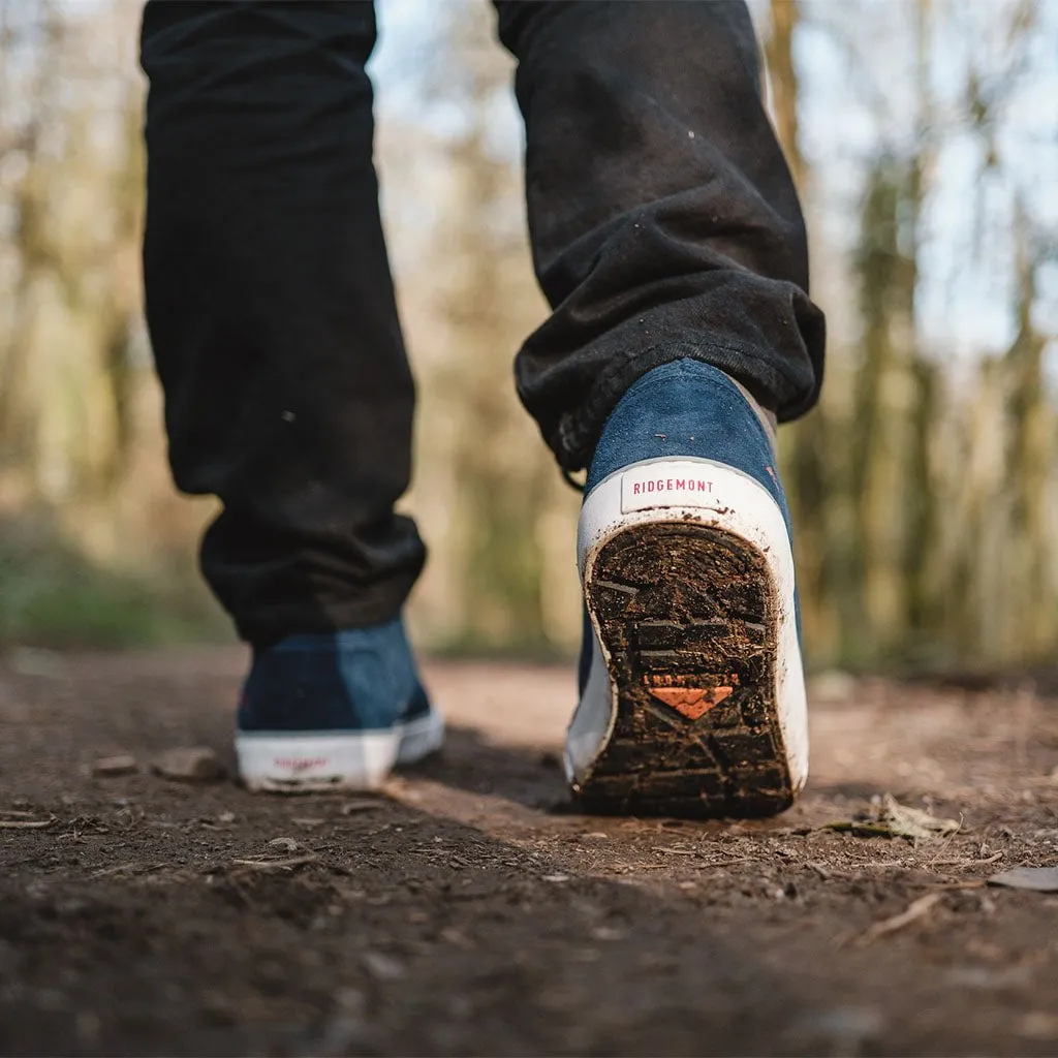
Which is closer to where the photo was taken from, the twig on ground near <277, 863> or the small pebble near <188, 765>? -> The twig on ground.
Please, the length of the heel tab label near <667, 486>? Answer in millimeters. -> 38 mm.
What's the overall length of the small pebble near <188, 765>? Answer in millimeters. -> 39 mm.
